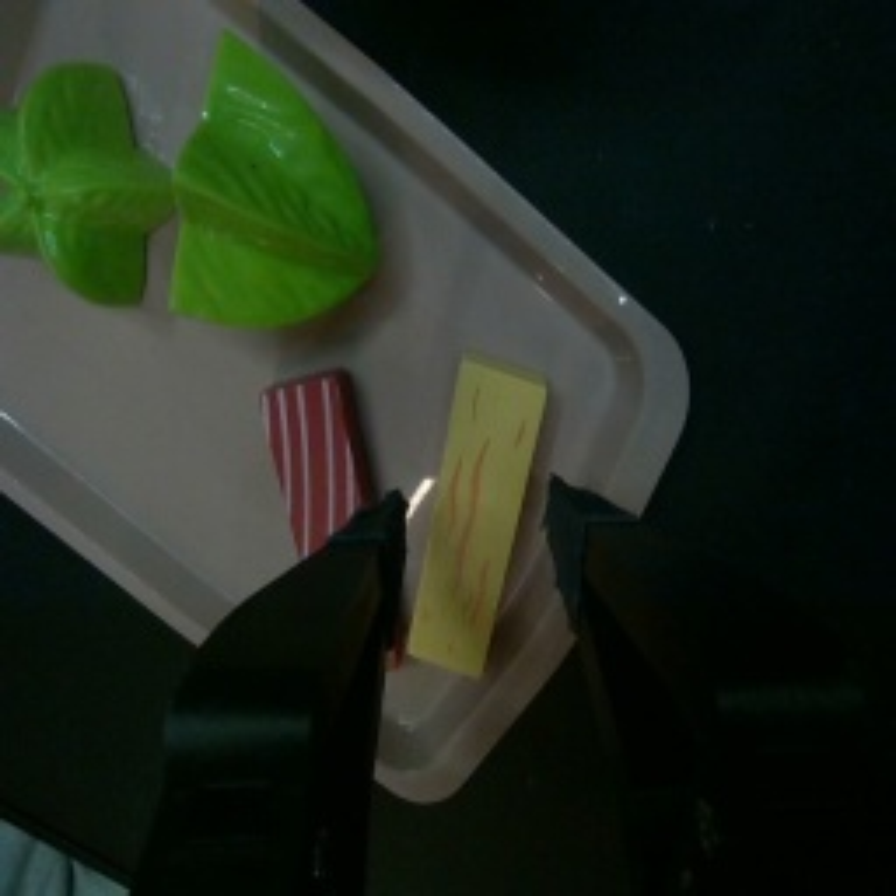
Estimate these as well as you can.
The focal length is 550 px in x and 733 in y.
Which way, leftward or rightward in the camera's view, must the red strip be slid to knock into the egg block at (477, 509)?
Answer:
rightward
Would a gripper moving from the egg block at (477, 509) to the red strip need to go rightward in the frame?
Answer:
no
